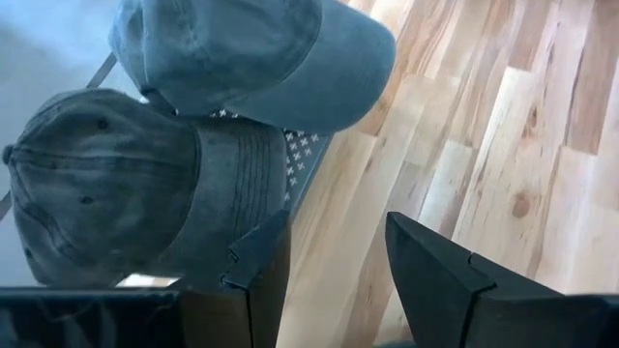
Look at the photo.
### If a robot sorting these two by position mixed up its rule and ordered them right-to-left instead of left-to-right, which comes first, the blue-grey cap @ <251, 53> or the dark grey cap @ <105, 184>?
the blue-grey cap

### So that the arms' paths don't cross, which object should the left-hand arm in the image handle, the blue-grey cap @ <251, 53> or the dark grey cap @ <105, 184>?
the dark grey cap

